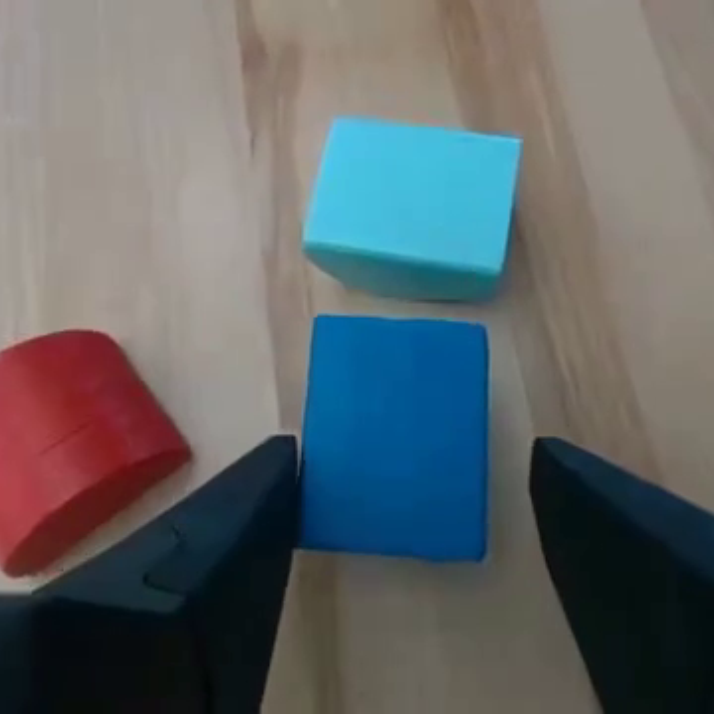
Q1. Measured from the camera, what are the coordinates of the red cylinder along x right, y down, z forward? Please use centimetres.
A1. (-4.9, 1.2, 10.5)

